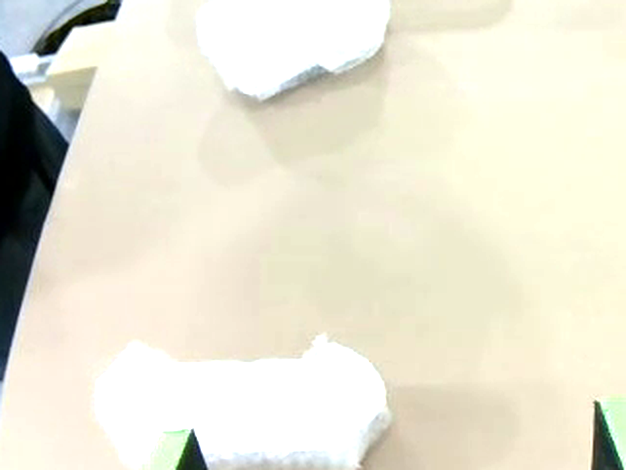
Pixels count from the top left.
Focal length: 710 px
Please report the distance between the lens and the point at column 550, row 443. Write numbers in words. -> Sixteen inches
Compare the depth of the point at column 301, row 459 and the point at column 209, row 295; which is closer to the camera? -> The point at column 301, row 459
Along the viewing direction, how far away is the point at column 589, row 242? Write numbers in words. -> Nineteen inches
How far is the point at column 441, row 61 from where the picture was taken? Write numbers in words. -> Twenty-three inches
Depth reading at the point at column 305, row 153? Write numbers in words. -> Twenty-two inches
